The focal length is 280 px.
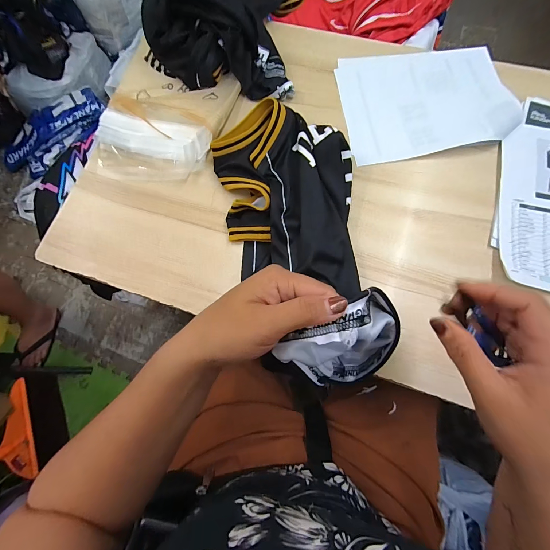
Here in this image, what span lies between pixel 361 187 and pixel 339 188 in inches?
2.08

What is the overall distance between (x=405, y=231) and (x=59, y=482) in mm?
476

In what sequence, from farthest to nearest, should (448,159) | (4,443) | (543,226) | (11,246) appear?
1. (11,246)
2. (4,443)
3. (448,159)
4. (543,226)

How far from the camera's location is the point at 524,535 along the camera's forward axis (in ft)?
0.700

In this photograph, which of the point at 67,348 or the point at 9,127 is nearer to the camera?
the point at 67,348

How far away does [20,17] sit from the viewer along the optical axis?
3.603 ft

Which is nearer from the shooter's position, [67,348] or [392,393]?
[392,393]

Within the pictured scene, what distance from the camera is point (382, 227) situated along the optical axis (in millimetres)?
425

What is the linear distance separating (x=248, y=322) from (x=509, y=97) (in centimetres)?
59.5

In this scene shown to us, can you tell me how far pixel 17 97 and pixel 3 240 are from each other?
26.91 inches

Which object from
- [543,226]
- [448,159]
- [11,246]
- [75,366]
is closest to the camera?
[543,226]

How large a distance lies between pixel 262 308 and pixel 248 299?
0.013 meters

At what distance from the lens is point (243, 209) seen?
416mm

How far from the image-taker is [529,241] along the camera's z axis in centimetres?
40.1

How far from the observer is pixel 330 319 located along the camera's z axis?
189 millimetres

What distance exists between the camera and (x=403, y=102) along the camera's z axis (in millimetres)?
483

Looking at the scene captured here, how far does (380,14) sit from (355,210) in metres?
0.565

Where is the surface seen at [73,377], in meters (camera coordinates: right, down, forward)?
(-0.714, 0.358, 1.008)

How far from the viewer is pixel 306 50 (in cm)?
50.9

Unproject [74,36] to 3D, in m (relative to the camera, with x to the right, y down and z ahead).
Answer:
(-0.976, -1.164, 1.279)

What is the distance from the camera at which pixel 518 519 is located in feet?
0.706

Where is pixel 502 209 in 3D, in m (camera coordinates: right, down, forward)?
(0.342, -0.101, 0.417)
